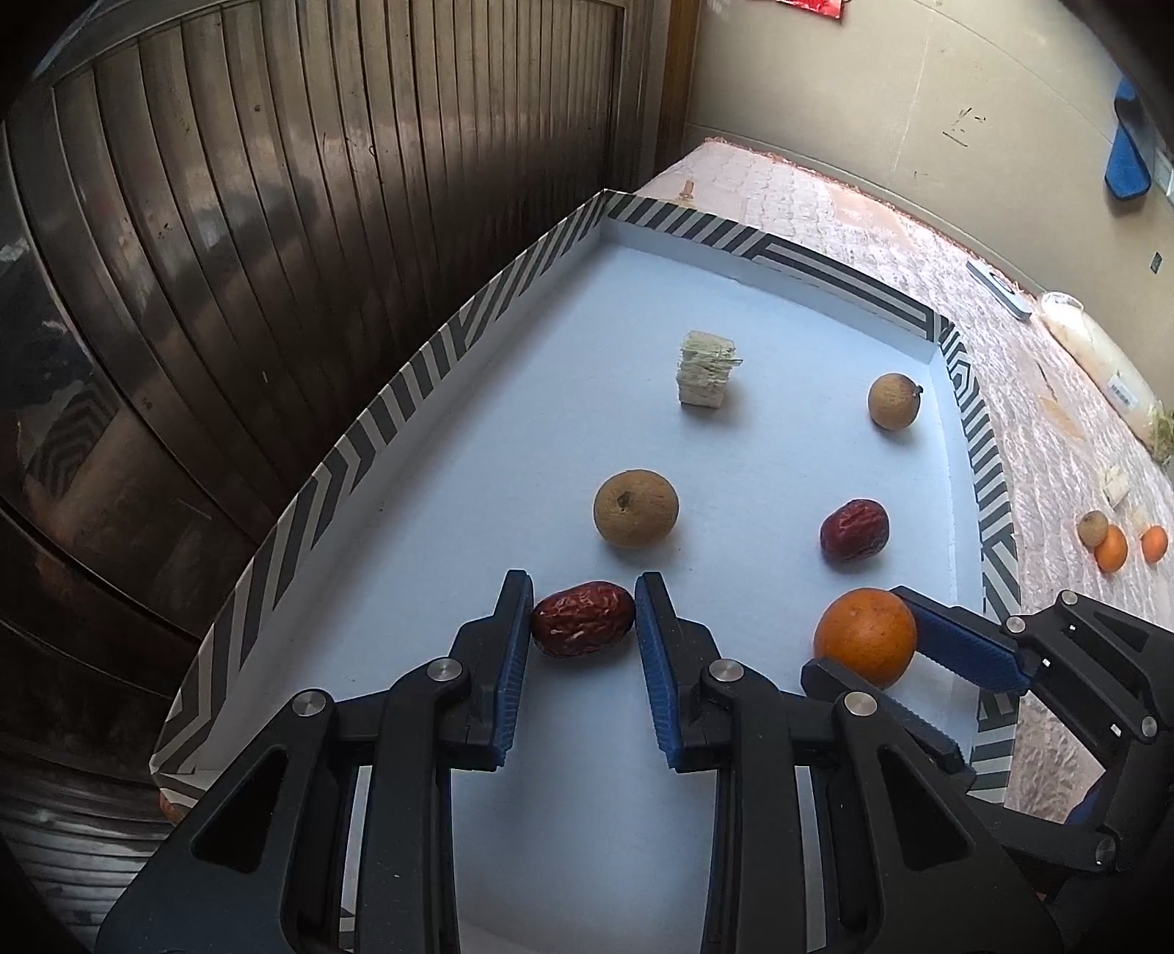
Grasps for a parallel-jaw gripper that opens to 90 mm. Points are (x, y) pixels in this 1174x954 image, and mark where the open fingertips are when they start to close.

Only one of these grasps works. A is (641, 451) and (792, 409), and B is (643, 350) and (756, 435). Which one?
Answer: B

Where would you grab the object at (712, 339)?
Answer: [[643, 382], [748, 394]]

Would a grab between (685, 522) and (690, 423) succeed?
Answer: No

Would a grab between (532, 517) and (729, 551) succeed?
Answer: Yes

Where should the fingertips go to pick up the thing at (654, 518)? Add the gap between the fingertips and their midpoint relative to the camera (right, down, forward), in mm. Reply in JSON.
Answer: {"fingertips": [[545, 513], [718, 524]], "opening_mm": 55, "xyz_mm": [16, 12, 140]}

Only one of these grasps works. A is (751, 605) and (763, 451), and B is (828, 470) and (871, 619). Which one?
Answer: B

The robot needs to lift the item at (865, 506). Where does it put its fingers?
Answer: [[828, 491], [863, 592]]

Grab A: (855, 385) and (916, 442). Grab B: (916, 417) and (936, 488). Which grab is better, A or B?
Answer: A

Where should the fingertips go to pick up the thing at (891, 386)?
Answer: [[827, 390], [935, 443]]

